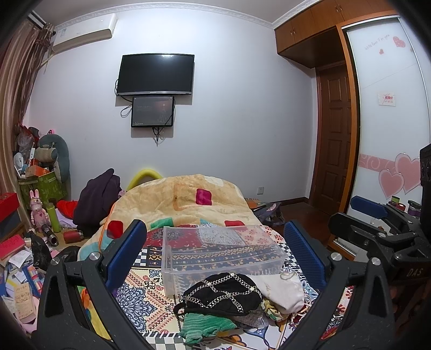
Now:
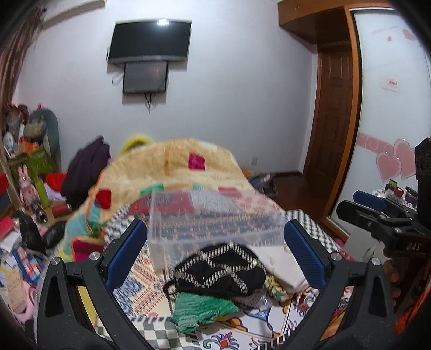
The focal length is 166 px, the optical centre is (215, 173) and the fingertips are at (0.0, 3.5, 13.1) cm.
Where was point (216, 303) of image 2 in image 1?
[217, 321]
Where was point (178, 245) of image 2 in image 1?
[187, 275]
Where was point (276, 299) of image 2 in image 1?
[272, 320]
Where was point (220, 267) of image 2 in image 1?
[222, 292]
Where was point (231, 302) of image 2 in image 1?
[230, 320]
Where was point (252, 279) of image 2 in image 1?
[248, 302]
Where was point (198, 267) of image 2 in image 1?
[203, 293]
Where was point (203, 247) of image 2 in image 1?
[208, 276]
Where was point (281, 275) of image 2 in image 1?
[275, 299]
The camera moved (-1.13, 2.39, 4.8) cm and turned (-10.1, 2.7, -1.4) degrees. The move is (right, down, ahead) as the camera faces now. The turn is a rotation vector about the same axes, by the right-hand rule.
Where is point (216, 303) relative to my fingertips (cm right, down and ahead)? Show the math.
Match in image 1: (217, 321)
Lens distortion: too large to triangulate
Depth by eye ~ 15.0 cm
Right of the camera ~ 0.0 cm
Down from the camera ~ 15.2 cm
From the fingertips = (right, down, depth) - fingertips = (0.0, 15.2, 15.0) - (0.0, 3.5, 13.1) = (0.0, 11.7, 1.9) cm
Between the fingers? no
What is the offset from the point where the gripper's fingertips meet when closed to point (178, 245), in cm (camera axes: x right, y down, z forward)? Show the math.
Match in image 1: (187, 275)
Lens distortion: too large to triangulate
Depth by eye ~ 22.7 cm
Right of the camera ~ -5.6 cm
Down from the camera ~ 10.8 cm
From the fingertips = (right, down, depth) - fingertips = (-5.6, 10.8, 22.7) - (0.0, 3.5, 13.1) = (-5.6, 7.3, 9.6) cm
Between the fingers? no
